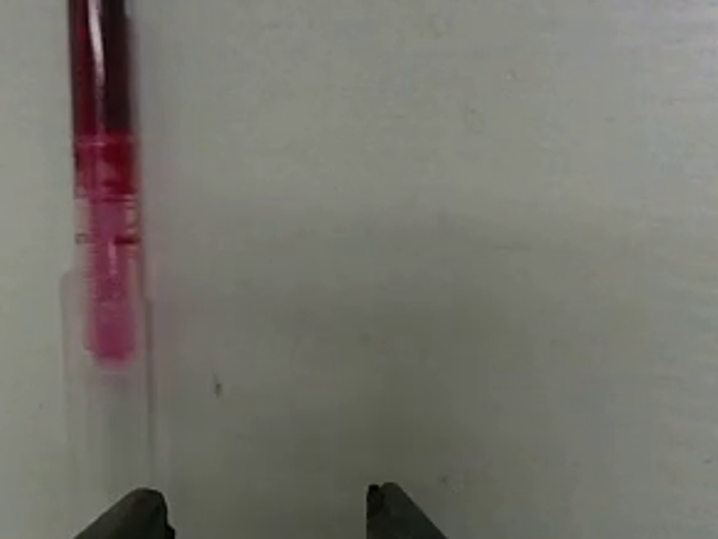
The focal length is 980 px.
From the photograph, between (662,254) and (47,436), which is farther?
(47,436)

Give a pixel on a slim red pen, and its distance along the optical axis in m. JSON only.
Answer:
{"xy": [97, 55], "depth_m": 0.157}

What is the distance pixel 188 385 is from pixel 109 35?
0.057m

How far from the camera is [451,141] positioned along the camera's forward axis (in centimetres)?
14.5

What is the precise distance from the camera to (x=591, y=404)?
14.2 centimetres

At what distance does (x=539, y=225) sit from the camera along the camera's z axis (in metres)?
0.142

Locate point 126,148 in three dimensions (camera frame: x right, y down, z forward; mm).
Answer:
(-38, -19, 158)

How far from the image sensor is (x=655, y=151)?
0.137 m

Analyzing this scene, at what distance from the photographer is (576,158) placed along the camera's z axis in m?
0.140

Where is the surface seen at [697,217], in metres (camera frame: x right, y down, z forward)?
(0.046, -0.007, 0.136)

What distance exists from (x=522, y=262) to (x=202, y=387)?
0.183 ft

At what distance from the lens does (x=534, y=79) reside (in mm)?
141

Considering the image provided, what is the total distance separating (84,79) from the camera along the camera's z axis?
0.158 m

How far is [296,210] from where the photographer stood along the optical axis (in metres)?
0.152

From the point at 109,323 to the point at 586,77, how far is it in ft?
0.278

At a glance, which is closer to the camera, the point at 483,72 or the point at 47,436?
the point at 483,72
